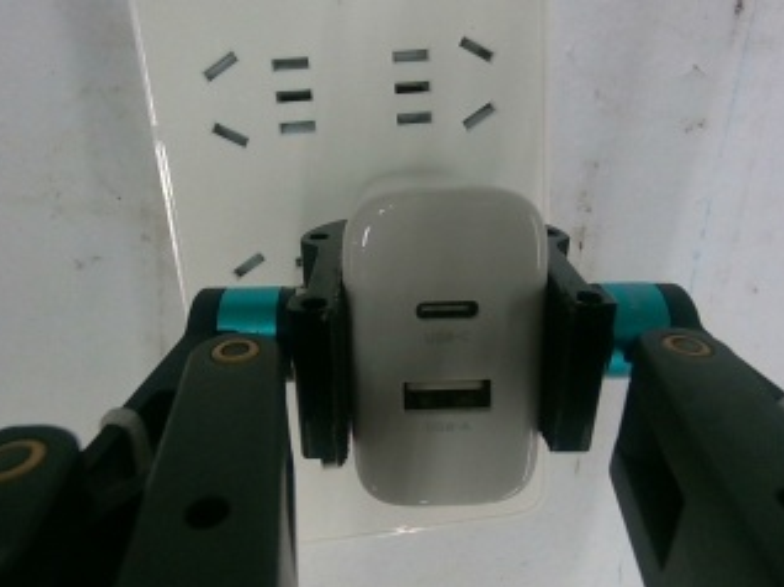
In camera coordinates, the white UGREEN charger has a depth of 8.5 cm.
For the white UGREEN charger, the width is 3.0 cm.
The object referred to as the white UGREEN charger is roughly 5.5 cm long.
